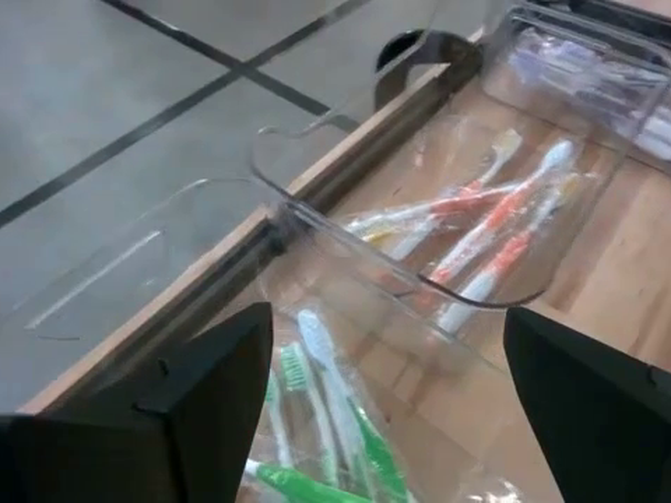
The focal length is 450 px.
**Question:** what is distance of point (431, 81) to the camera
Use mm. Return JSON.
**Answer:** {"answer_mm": 426}

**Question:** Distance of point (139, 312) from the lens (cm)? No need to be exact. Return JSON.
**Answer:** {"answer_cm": 29}

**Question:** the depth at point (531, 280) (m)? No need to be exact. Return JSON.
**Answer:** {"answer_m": 0.31}

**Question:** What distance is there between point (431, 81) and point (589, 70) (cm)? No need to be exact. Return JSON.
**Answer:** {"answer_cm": 14}

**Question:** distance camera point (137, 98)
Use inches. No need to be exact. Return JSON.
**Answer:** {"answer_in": 74}

